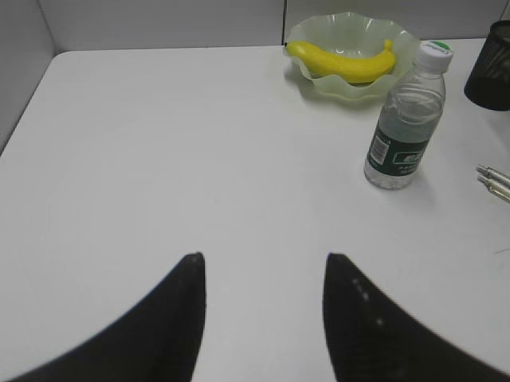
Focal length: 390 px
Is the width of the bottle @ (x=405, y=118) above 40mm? Yes
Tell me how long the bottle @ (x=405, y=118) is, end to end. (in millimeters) Approximately 170mm
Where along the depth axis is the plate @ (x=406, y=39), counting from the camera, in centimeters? Approximately 63.2cm
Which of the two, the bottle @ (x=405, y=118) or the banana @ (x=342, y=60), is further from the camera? The banana
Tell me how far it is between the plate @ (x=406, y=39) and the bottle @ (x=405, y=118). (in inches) Approximately 11.7in
